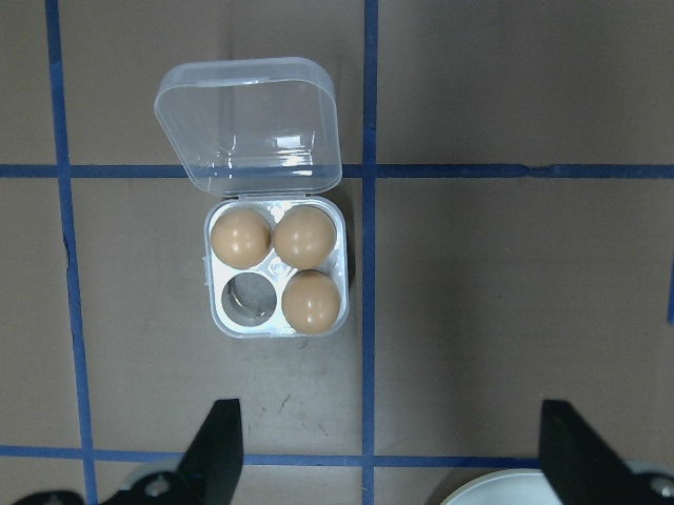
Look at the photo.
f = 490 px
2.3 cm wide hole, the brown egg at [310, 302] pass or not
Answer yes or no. No.
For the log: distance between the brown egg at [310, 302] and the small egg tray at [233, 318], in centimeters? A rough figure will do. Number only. 7
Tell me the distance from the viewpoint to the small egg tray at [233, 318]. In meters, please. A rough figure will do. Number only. 0.36
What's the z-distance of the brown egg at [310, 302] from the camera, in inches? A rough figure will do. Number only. 13
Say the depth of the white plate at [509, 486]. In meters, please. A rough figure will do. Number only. 0.39
